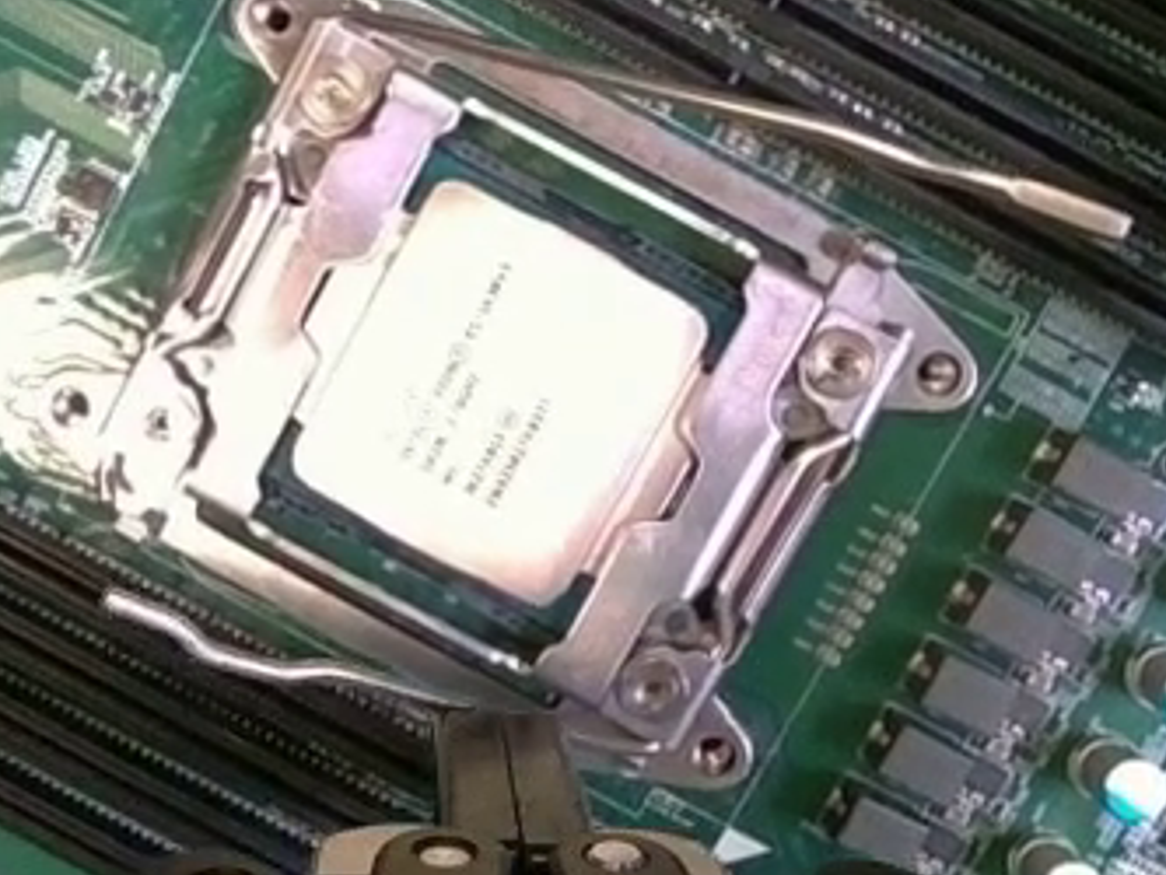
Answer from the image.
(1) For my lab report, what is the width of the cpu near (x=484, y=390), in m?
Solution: Something like 0.037 meters.
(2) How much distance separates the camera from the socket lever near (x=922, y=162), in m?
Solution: Estimated at 0.165 meters.
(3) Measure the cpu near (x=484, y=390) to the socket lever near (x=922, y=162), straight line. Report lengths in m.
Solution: My estimate is 0.059 meters.
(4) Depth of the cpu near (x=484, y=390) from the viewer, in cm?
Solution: I'd say 16.5 centimeters.
